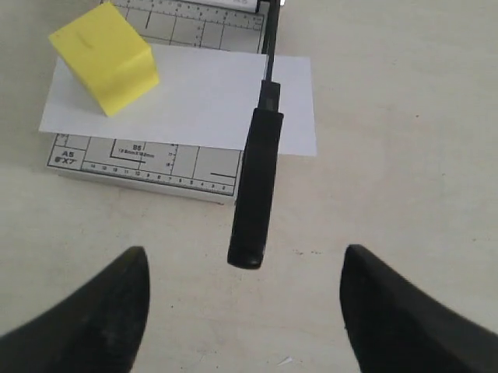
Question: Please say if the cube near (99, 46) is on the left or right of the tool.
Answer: Left, judging by the image.

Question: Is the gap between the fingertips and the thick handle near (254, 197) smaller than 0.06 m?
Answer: nope

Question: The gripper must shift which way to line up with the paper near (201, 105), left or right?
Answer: Left!

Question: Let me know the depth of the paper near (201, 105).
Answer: Roughly 0.379 m.

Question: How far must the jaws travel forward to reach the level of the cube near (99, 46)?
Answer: The cube near (99, 46): 0.238 m.

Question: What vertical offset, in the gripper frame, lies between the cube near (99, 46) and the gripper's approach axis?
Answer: Target offset 0.056 m up.

